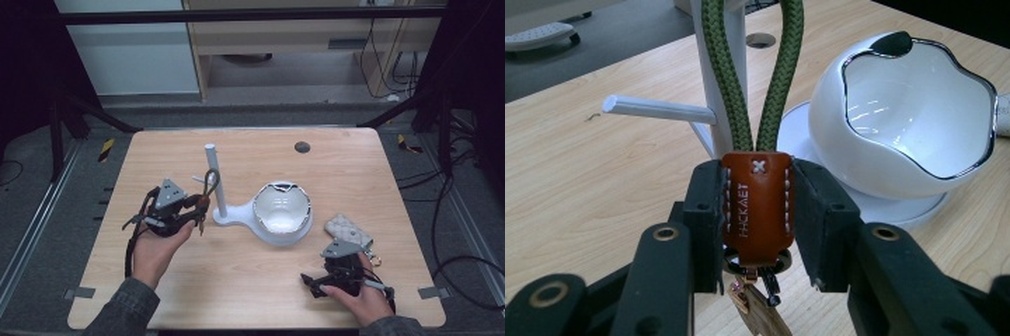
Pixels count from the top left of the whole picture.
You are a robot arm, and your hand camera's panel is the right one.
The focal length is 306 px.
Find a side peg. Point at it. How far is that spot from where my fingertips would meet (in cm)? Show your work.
Where the fingertips would meet: pixel (752, 188), depth: about 11.4 cm
Side peg: pixel (657, 109), depth: about 12.5 cm
Forward = object depth - fingertip depth = 12.5 - 11.4 = 1.1 cm
Right of the fingertips: about -3.8 cm
Down from the fingertips: about -3.1 cm
Straight-line distance = sqrt(forward^2 + right^2 + down^2) = sqrt(1.1^2 + (-3.8)^2 + (-3.1)^2) = 5.0 cm
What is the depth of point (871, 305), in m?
0.07
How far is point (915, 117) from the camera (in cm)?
27.2
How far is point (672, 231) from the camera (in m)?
0.07
